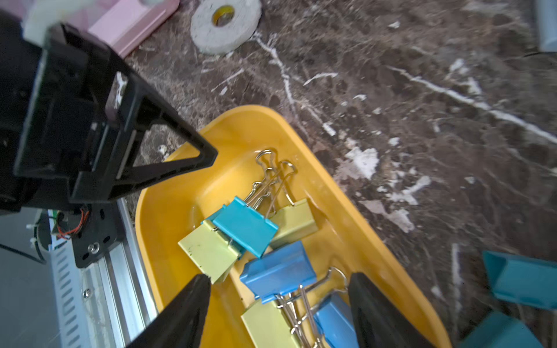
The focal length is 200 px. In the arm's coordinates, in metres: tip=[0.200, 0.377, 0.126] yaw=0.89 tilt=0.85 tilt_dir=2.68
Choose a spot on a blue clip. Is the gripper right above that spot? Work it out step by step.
Blue clip: at (277, 271)
Going straight down, the gripper lands at: (296, 273)
Offset right in the picture ≈ -0.014 m
Offset up in the picture ≈ 0.001 m
Picture right, in the arm's axes = (cos(yaw), sin(yaw)) = (cos(0.89), sin(0.89)) = (0.629, 0.777)
Picture up, in the arm's axes = (-sin(yaw), cos(yaw)) = (-0.777, 0.629)
Move = offset right × picture right + offset up × picture up = -0.014 × (0.629, 0.777) + 0.001 × (-0.777, 0.629) = (-0.010, -0.010) m
Goal = tip + move = (0.200, 0.377) + (-0.010, -0.010) = (0.190, 0.367) m
Distance to move = √((-0.010)² + (-0.010)²) = 0.014 m
Lined up (within 0.02 m)? 0.014 < 0.02, so yes
